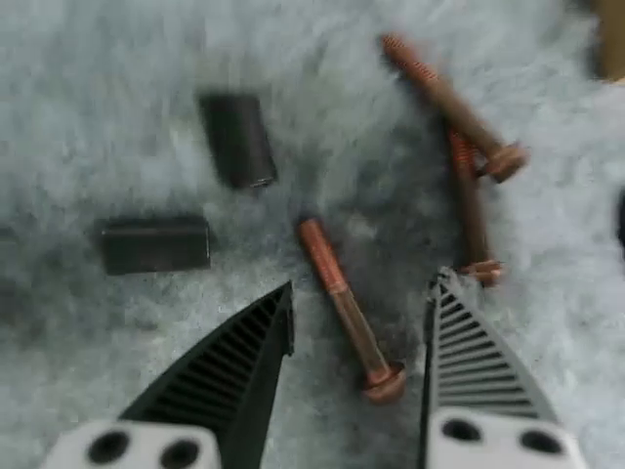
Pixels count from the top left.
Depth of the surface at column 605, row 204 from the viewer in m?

0.221 meters.

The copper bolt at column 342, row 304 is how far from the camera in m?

0.179 meters.

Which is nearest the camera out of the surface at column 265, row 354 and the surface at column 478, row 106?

The surface at column 265, row 354.

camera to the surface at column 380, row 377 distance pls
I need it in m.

0.172 meters.

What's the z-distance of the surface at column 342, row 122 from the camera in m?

0.194 meters.

